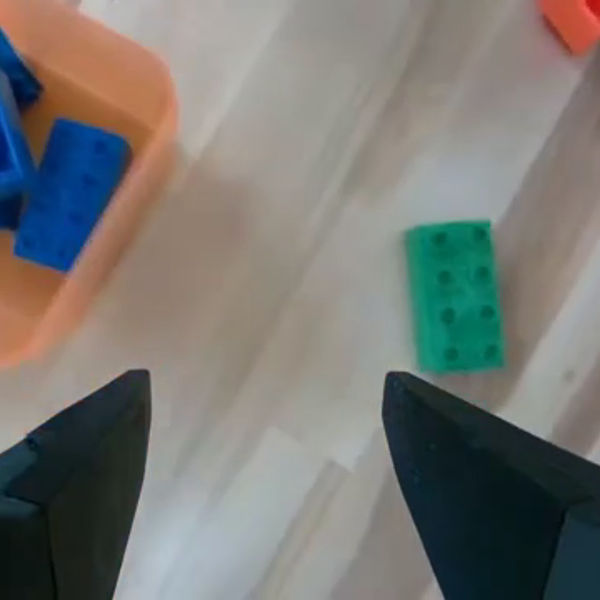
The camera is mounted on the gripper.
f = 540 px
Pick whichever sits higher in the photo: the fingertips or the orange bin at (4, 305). the orange bin at (4, 305)
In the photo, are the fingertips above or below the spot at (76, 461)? above
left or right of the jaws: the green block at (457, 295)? right
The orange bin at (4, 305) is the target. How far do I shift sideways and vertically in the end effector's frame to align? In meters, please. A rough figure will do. left: 0.12, then down: 0.03
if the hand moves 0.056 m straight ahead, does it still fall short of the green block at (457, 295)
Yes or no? yes
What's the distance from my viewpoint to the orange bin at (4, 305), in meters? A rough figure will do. 0.25
